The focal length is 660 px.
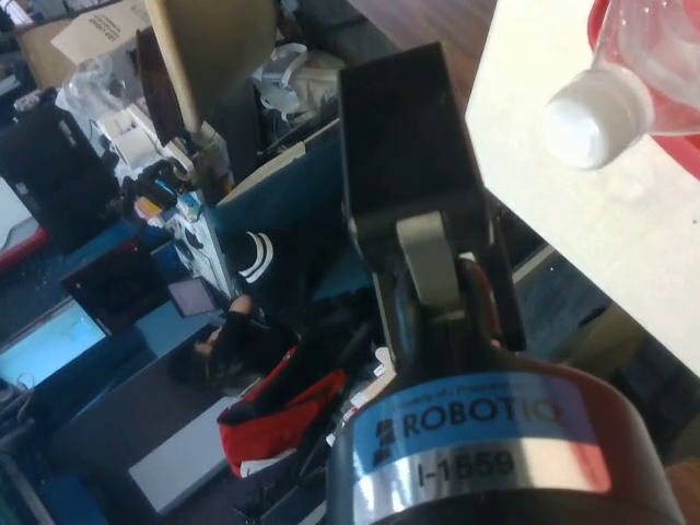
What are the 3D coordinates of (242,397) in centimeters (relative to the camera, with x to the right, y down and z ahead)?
(-43.8, 49.0, 265.0)

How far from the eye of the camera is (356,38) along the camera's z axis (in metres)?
2.21

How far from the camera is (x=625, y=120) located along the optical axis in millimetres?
240

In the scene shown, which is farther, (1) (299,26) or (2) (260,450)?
(2) (260,450)

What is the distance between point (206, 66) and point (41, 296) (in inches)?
133.90

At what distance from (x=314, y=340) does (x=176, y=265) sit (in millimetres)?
787

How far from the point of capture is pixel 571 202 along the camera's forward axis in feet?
2.09

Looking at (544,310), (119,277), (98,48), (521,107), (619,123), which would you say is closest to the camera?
(619,123)

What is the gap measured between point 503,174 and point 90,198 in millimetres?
2391

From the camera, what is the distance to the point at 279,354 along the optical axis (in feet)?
9.18

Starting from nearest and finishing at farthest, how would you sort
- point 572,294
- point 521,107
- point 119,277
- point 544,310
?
1. point 521,107
2. point 572,294
3. point 544,310
4. point 119,277

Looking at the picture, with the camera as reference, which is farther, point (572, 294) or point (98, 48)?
point (572, 294)

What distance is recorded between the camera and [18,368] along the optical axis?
4.35 meters

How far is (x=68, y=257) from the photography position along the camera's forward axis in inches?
111.58

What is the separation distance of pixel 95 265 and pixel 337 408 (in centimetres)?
115.5

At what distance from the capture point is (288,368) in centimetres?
266.0

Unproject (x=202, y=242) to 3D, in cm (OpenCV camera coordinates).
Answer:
(-56.9, -12.3, 253.7)

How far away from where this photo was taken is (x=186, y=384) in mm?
2804

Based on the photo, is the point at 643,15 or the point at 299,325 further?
the point at 299,325

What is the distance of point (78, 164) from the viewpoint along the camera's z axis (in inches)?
104.43

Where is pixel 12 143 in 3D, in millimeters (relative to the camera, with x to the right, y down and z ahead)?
(-1253, -482, 2476)

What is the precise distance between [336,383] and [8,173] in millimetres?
1496

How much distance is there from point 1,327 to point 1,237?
593 mm
